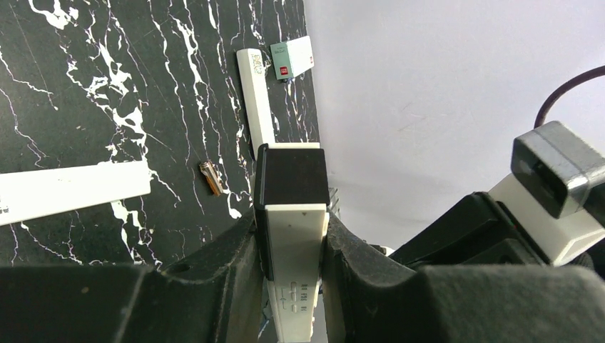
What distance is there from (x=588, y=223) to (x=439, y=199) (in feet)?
1.944

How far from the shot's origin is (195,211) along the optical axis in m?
0.323

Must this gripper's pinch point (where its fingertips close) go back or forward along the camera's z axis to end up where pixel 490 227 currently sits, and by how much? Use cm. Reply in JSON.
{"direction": "forward", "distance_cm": 4.5}

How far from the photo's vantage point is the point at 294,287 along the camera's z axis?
0.133 m

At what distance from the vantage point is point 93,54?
224 millimetres

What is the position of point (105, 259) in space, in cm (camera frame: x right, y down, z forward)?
(-14.4, 6.4, 23.0)

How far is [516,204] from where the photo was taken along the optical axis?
198 millimetres

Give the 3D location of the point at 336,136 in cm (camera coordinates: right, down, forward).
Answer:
(9.9, -9.6, 77.9)

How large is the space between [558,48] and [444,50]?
7.73 inches

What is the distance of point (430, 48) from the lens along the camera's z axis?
64.6cm

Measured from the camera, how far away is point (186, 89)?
315 millimetres

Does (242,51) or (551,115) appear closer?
(242,51)

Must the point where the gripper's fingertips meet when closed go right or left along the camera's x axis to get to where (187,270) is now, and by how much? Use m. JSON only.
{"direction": "left", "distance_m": 0.023}

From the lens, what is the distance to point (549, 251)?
180mm

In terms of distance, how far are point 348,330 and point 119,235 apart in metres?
0.233

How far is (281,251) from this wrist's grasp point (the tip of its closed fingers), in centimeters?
3.8

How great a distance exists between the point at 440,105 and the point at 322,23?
32.7 cm

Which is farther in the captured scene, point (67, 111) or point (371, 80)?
point (371, 80)

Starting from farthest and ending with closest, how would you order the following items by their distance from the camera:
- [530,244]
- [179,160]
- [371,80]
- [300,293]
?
[371,80] → [179,160] → [530,244] → [300,293]

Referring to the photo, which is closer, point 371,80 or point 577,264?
point 577,264

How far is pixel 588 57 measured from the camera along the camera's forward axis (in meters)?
0.556

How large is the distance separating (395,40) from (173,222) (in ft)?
1.974

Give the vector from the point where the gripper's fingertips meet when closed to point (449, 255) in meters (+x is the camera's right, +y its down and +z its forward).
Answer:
(0.104, 0.036, 0.055)

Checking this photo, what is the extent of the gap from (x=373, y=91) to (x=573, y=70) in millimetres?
370

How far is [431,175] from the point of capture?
72.2 cm

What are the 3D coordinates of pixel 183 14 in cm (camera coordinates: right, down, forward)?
(-11.6, -16.3, 31.3)

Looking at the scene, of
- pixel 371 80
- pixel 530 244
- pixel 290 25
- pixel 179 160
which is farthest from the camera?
pixel 371 80
